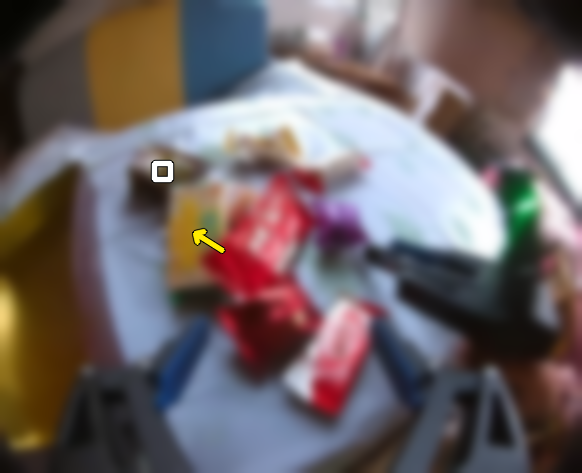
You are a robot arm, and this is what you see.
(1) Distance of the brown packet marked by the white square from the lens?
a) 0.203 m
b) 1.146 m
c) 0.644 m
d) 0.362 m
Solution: a
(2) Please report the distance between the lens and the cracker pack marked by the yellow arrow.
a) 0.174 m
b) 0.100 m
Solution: a
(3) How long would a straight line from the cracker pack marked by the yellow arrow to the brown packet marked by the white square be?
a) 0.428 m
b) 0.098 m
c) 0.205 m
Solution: b
